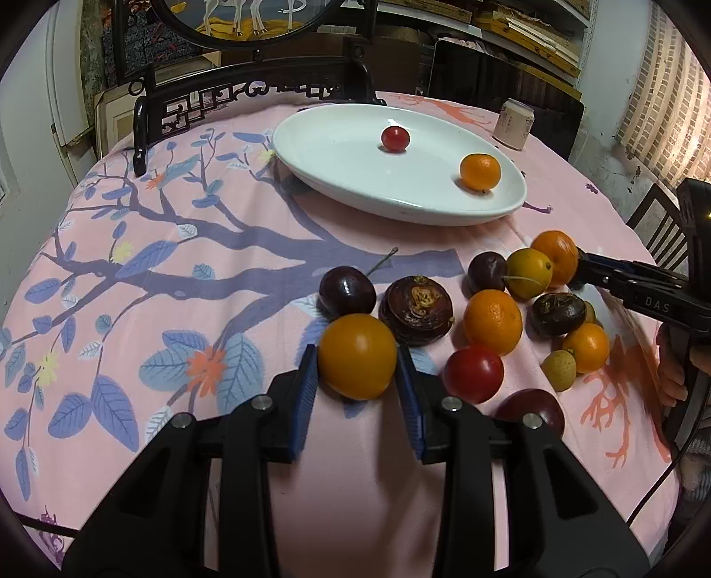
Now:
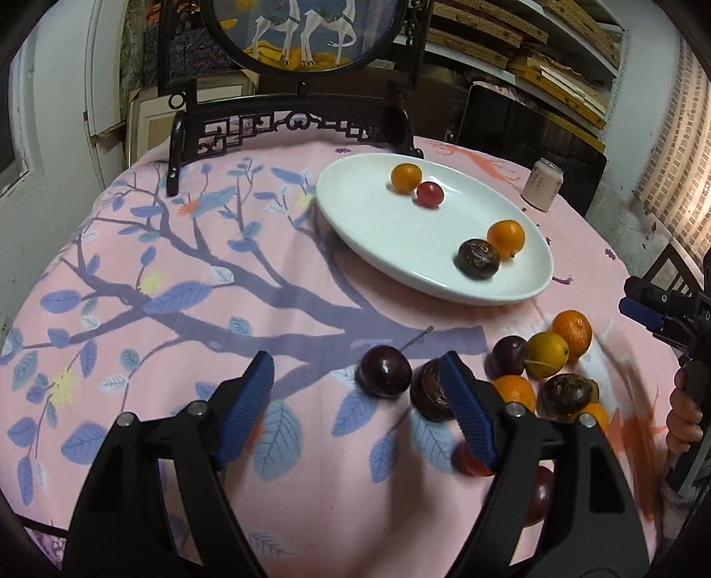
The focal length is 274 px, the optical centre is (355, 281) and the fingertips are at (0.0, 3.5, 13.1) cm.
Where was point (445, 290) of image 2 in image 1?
[407, 207]
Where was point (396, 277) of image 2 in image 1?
[357, 205]
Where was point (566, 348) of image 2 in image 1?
[548, 263]
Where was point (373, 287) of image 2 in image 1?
[335, 220]
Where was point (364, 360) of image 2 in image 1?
[322, 283]
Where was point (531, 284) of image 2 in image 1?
[503, 203]
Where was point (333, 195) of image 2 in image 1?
[290, 142]
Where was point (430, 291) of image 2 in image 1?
[393, 213]
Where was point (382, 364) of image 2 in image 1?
[342, 285]
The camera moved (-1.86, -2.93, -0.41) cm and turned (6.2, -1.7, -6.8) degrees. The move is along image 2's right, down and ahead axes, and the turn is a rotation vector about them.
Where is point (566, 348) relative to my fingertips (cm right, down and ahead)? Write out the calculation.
In image 1: (548, 263)
Lens distortion: too large to triangulate
Estimated depth ≈ 15.3 cm
Right of the camera ≈ 15.5 cm
Down from the camera ≈ 4.9 cm
From the fingertips = (right, down, depth) - fingertips = (15.5, 4.9, 15.3) - (0.0, 3.5, 13.1) = (15.5, 1.4, 2.2) cm
Between the fingers? no
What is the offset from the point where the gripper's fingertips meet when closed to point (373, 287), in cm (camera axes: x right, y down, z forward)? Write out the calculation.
In image 1: (335, 220)
Lens distortion: small
With the camera's turn undone = (335, 220) rotated by (-6.2, 1.7, 6.8) degrees = (349, 249)
Disparity in y = 249 - 287 = -38 px
Pixels from centre = 249 - 281 = -32 px
Depth = (focal length · move down - pixels from centre · move ahead) / disparity = (274 · (-2.93) - (-32) · (-0.41)) / (-38) = (-802.82 - 13.12) / (-38) = -815.94 / (-38) = 21.5 cm
Right of the camera = (x - centre x) · depth / focal length = (373 - 355) · 21.5 / 274 = 1.4 cm
Down from the camera = (y - centre y) · depth / focal length = (287 - 281) · 21.5 / 274 = 0.5 cm
From the fingertips = (right, down, depth) - fingertips = (1.4, 0.5, 21.5) - (0.0, 3.5, 13.1) = (1.4, -3.0, 8.4) cm
Between the fingers? no
